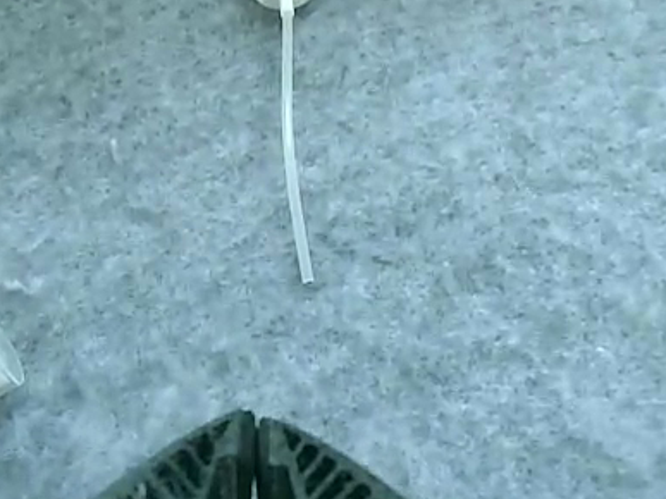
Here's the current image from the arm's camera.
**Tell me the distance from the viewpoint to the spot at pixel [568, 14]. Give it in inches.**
9.3 inches.

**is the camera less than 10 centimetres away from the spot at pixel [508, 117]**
No.

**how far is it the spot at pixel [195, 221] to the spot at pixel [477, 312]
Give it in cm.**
7.9 centimetres.

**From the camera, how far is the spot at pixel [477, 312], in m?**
0.187 metres.

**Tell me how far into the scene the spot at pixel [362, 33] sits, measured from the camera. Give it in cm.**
24.2 centimetres.

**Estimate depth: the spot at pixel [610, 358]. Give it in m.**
0.177 metres.

